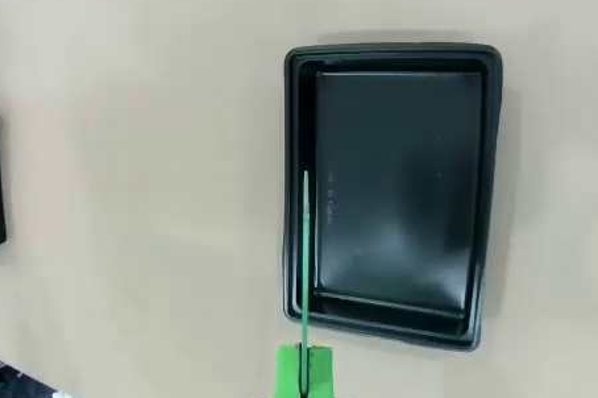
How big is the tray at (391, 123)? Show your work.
Real size ≈ 19.0 cm
Edges: (390, 337), (394, 45)
Size in the image = √((394 - 390)² + (337 - 45)²) = 292 px
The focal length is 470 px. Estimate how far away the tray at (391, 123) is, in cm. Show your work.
Depth = focal length · real size / size in the image = 470 · 19.0 / 292 = 30.6 cm
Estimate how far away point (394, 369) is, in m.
0.346
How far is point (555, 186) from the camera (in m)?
0.274
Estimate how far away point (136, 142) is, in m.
0.401
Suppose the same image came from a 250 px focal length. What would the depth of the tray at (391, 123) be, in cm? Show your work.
Depth = focal length · real size / size in the image = 250 · 19.0 / 292 = 16.3 cm
